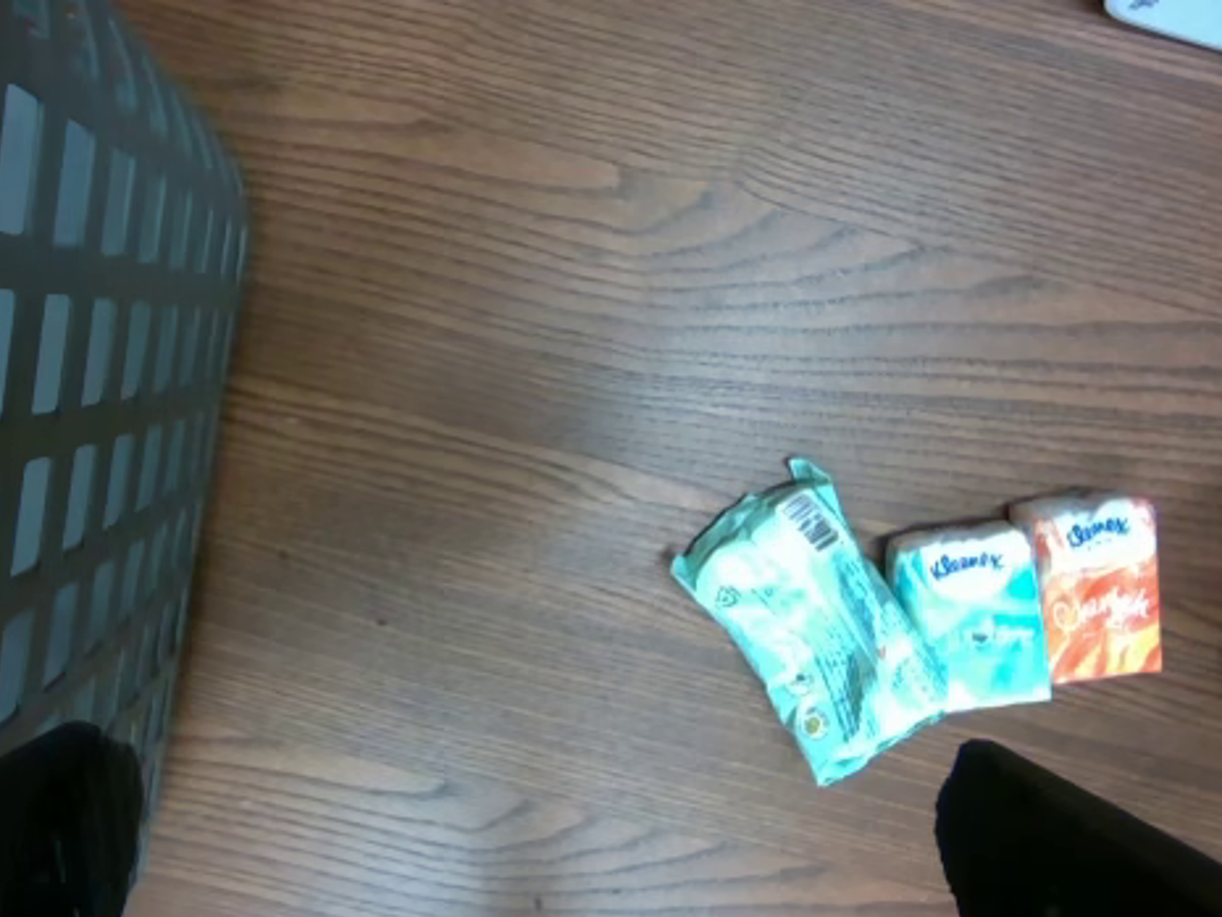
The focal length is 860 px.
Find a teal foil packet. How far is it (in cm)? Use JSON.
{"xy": [776, 574], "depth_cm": 35.7}
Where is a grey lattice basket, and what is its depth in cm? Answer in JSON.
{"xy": [45, 287], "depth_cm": 17.3}
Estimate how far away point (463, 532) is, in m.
0.380
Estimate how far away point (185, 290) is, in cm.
27.4
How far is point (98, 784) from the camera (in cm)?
9.2
